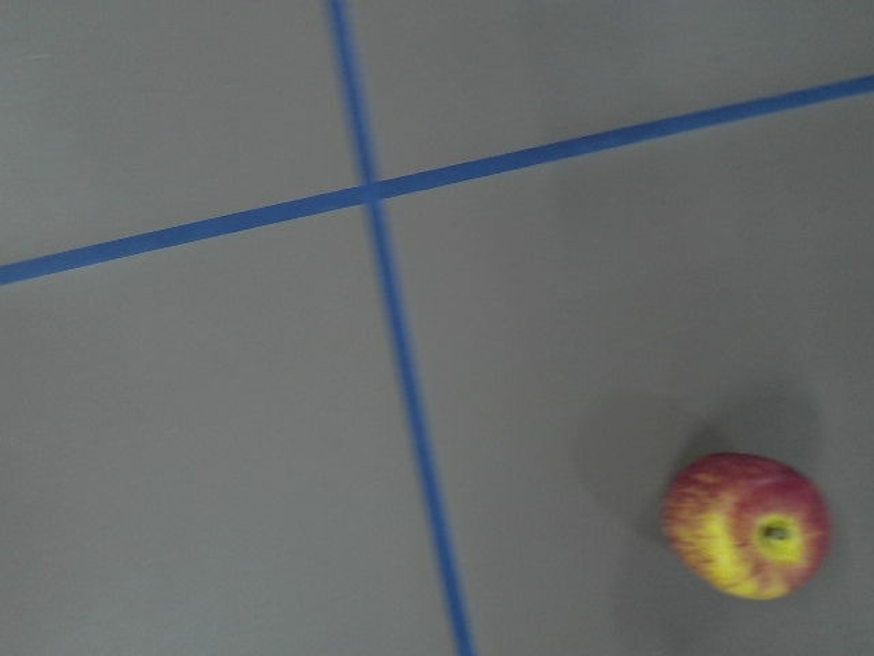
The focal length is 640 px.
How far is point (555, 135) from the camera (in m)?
0.352
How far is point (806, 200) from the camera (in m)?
0.360
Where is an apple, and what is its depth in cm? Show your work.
Pixel: (744, 520)
Endpoints: (724, 590), (768, 458)
Size in pixels = √((768 - 724)² + (590 - 458)²) = 139 px
True size ≈ 7.0 cm
Depth = focal length · true size / size in pixels = 640 · 7.0 / 139 = 32.2 cm
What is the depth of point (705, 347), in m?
0.358
